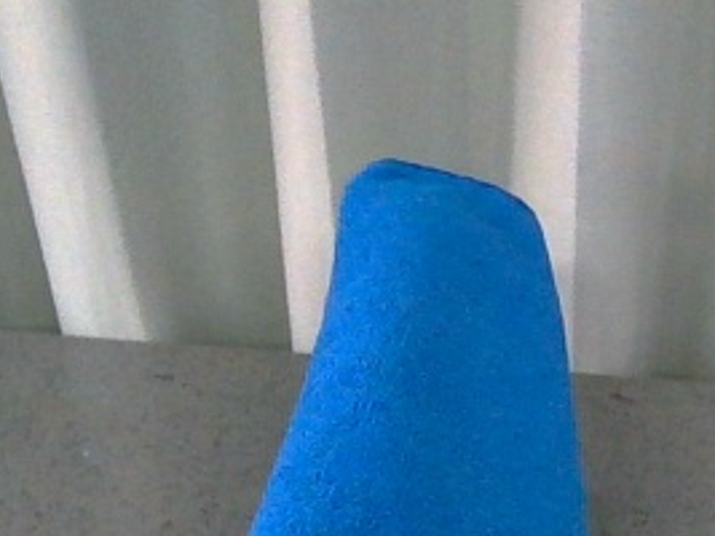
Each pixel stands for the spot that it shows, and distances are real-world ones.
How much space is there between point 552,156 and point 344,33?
0.433ft

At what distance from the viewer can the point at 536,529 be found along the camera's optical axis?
1.068 ft

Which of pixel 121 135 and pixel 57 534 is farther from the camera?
pixel 121 135

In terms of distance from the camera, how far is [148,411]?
0.648 metres

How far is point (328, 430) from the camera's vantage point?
0.345m

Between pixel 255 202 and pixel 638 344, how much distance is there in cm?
25.9

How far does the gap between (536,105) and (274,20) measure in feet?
0.488

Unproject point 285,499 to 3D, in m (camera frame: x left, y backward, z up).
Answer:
(0.021, -0.321, -0.069)

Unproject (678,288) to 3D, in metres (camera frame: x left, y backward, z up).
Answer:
(-0.204, -0.661, -0.012)

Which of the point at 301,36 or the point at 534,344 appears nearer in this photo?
the point at 534,344

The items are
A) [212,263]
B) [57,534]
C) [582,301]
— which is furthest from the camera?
[212,263]

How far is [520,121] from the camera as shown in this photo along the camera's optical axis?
0.615 m

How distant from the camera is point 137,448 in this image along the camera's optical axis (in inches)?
24.11

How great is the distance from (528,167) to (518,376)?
26.0 centimetres

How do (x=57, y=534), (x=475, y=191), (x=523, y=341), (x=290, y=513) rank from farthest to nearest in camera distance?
1. (x=57, y=534)
2. (x=475, y=191)
3. (x=523, y=341)
4. (x=290, y=513)

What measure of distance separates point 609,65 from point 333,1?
15.0 cm

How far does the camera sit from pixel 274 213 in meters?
0.690

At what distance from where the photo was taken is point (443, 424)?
35.1cm

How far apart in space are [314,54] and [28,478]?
272 mm

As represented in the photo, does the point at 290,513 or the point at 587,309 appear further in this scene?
the point at 587,309

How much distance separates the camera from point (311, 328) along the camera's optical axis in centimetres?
70.7

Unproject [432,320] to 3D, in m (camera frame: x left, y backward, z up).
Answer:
(-0.029, -0.402, -0.020)

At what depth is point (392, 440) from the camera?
1.109 ft
